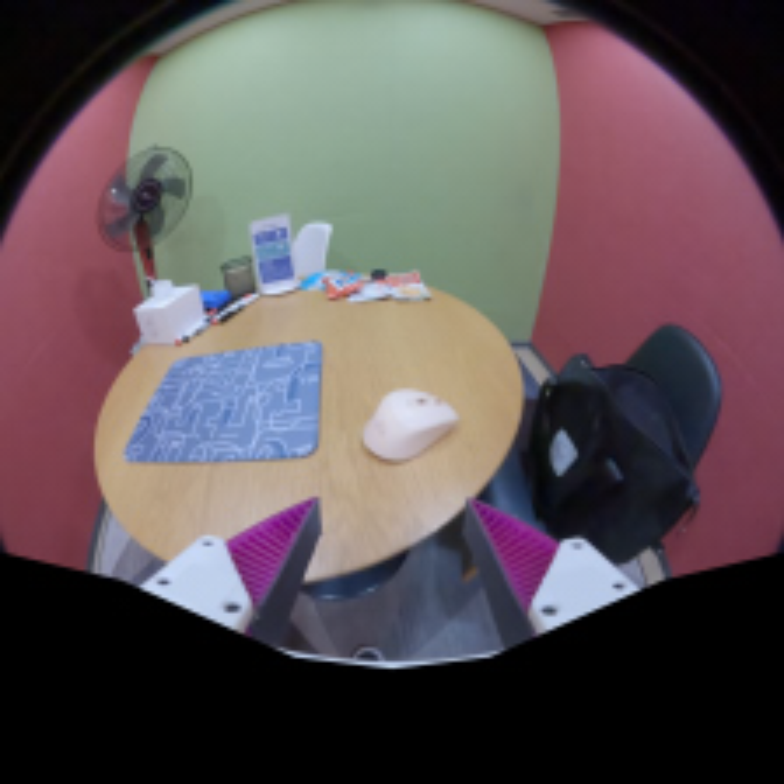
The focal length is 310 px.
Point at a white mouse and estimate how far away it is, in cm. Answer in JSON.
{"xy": [404, 421], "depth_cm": 31.7}
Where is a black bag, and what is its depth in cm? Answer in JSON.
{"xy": [607, 460], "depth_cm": 38.3}
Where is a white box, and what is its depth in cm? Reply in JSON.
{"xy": [169, 313], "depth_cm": 50.1}
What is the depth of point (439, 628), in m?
0.71
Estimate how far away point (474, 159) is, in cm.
113.6
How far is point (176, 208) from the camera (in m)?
0.81
